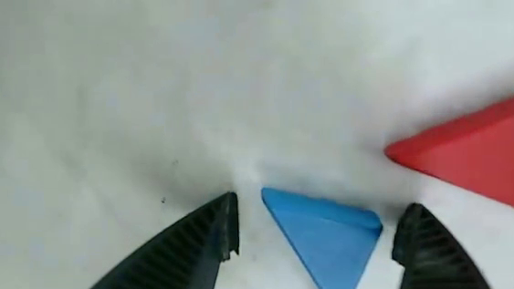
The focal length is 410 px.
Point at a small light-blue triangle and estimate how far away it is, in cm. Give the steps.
Location: (326, 238)
Edges: (298, 256), (369, 210)
Apparent span = √((369 − 298)² + (256 − 210)²) = 85 px
Physical span ≈ 2.5 cm
Distance from the camera = focal length × physical span / apparent span = 410 × 2.5 / 85 = 12.1 cm
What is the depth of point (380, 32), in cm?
10.0
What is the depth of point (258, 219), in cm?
12.7
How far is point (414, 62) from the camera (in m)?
0.10
